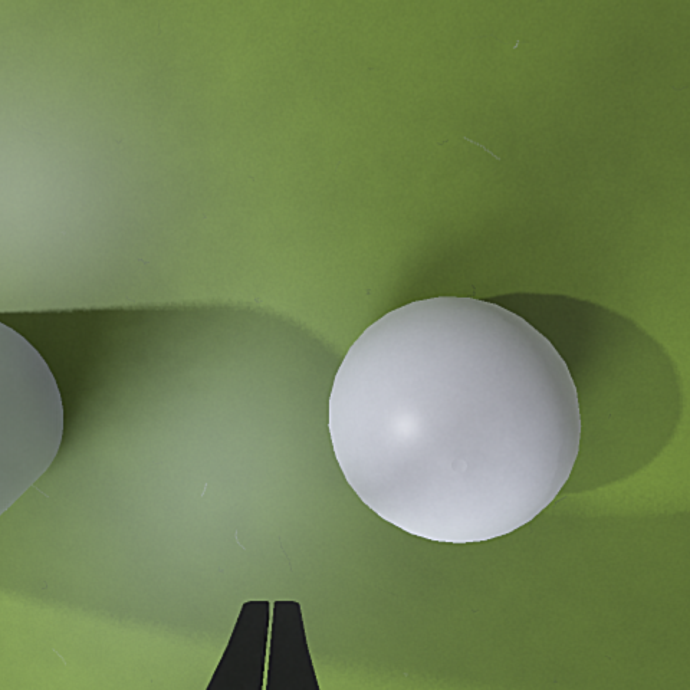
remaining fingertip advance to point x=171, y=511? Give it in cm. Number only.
7.0
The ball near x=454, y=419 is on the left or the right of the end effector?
right
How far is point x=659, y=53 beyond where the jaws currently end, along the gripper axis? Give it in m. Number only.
0.028
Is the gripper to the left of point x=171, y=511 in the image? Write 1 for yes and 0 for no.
0
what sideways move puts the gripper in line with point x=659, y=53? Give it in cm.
9.2 right
